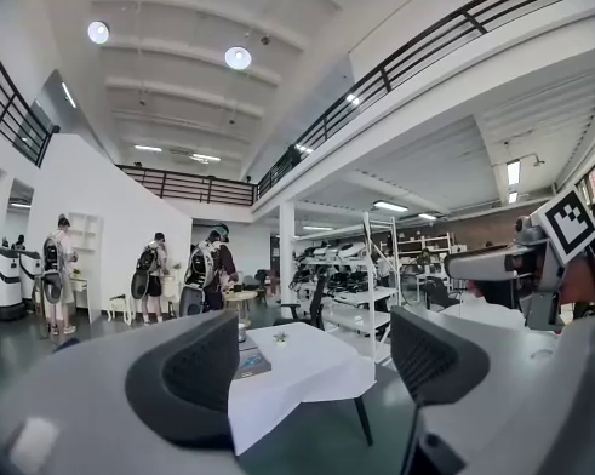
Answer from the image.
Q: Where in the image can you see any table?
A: [309, 368]
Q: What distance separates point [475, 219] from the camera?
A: The camera is 14.4 feet from point [475, 219].
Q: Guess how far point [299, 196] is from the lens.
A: Its depth is about 11.3 feet.
